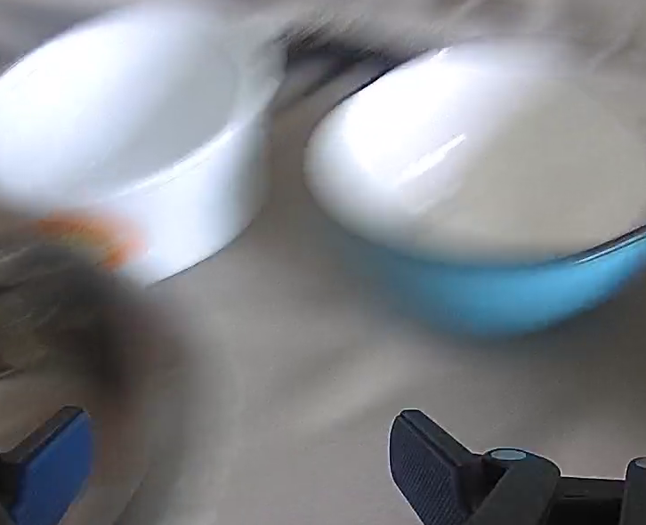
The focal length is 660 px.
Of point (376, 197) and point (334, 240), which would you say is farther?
point (334, 240)

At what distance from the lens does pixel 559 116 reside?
0.27m

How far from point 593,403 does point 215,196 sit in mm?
180

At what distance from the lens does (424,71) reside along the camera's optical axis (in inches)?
11.13

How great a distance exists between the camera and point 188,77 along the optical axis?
31.7 centimetres

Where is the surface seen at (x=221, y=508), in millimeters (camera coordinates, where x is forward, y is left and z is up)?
(220, 34, -87)

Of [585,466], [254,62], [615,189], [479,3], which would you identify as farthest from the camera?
[479,3]

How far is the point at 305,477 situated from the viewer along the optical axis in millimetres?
226

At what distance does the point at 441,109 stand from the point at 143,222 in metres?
0.14

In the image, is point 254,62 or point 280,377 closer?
point 280,377

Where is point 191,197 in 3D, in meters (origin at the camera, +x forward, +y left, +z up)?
(0.279, 0.056, 0.028)

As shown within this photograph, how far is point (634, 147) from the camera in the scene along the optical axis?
23.1 cm

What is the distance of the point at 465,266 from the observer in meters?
0.20

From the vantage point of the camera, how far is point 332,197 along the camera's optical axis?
0.23m

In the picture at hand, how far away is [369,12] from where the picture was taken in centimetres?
42.9

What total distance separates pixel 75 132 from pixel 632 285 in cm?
28.4

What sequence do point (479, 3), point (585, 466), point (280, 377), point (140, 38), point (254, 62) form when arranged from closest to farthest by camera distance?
point (585, 466) < point (280, 377) < point (254, 62) < point (140, 38) < point (479, 3)

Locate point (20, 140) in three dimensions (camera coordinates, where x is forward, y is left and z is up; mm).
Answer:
(308, 152, 63)

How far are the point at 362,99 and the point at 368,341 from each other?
0.330 feet

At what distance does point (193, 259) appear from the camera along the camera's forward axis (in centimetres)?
30.5

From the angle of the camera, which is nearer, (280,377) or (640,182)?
(640,182)

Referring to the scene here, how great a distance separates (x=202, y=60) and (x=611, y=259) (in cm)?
21.1

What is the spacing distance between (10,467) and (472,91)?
0.25m
